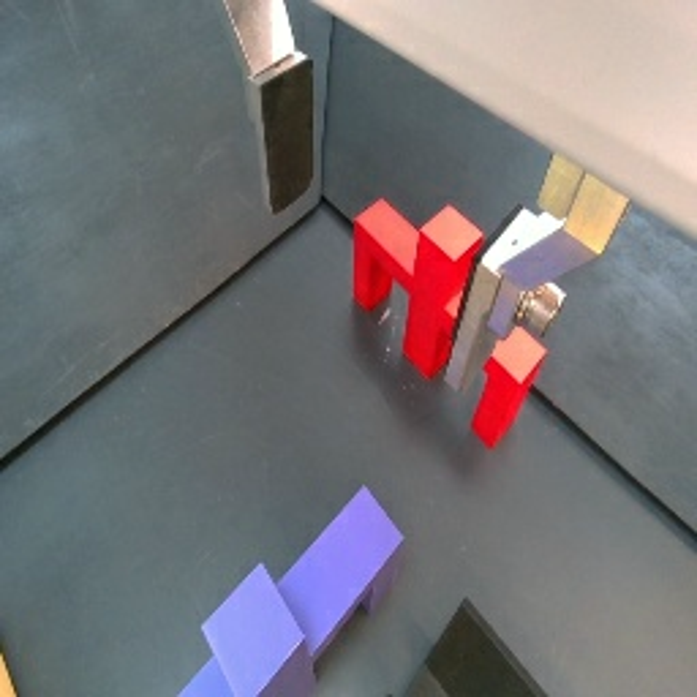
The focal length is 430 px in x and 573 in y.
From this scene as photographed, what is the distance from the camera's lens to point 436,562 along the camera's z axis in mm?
281

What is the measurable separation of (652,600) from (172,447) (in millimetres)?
334

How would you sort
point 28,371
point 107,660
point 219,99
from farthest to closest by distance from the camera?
point 219,99
point 28,371
point 107,660

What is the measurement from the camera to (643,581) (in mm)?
274

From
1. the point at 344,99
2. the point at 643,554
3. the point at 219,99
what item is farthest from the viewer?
the point at 344,99

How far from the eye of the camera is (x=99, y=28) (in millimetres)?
319

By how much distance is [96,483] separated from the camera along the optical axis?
304mm

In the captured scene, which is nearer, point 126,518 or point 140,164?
point 126,518

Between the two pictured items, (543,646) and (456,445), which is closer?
(543,646)

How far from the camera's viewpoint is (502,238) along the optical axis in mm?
112

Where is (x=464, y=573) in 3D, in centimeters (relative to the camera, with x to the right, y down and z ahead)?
(8.1, 10.9, 27.7)

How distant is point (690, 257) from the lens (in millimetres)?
275

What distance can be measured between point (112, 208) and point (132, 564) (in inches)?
7.93

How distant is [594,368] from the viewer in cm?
31.1

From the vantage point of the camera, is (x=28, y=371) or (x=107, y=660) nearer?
(x=107, y=660)

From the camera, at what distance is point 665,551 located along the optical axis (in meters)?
0.28

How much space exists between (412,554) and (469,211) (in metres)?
0.22

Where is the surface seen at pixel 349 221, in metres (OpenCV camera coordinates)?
(0.010, -0.099, 0.434)

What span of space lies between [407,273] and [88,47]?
270 millimetres

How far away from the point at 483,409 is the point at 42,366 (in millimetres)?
324

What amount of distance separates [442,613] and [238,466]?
15.8 centimetres

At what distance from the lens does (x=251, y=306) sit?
15.04 inches

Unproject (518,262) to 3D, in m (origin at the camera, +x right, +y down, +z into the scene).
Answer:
(0.045, -0.017, 0.106)
